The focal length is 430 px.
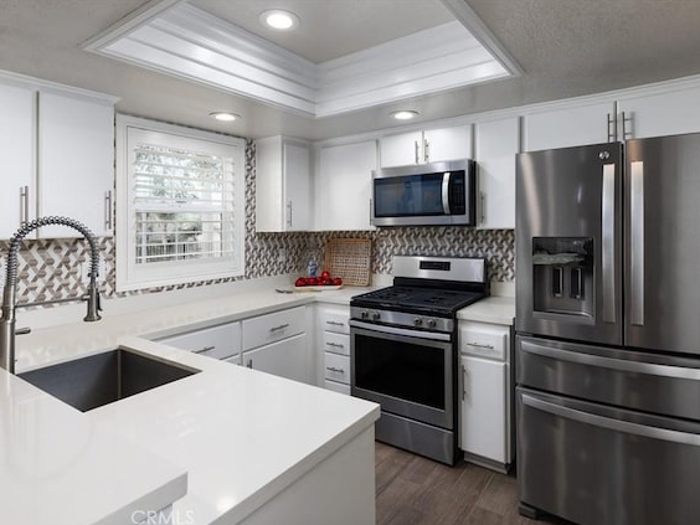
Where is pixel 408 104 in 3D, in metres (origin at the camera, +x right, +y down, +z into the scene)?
(0.33, -0.89, 2.45)

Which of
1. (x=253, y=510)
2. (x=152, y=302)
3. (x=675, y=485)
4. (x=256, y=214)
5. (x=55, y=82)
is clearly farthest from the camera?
(x=256, y=214)

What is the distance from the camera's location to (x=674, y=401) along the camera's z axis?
5.55 feet

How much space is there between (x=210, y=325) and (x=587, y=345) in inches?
73.9

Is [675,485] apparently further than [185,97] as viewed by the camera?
No

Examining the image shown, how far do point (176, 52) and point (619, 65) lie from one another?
196 centimetres

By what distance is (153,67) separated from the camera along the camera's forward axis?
1.85 m

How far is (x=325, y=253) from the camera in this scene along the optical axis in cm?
376

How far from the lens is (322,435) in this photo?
96cm

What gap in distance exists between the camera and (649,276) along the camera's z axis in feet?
5.65

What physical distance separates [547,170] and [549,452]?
1273mm

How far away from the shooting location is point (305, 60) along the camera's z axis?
2507 millimetres

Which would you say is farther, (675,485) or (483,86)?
(483,86)

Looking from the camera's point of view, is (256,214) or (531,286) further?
(256,214)

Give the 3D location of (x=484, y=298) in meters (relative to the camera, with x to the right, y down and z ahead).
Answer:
(0.88, 0.24, 2.86)

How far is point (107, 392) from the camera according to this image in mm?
1711

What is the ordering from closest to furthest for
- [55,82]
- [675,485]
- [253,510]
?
1. [253,510]
2. [675,485]
3. [55,82]

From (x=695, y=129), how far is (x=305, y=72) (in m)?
2.02

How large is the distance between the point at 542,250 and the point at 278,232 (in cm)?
207

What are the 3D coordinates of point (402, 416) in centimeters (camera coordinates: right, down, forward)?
(32, 93, 262)

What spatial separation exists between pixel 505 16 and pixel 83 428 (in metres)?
1.71

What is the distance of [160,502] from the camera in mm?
576

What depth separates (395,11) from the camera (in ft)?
6.60
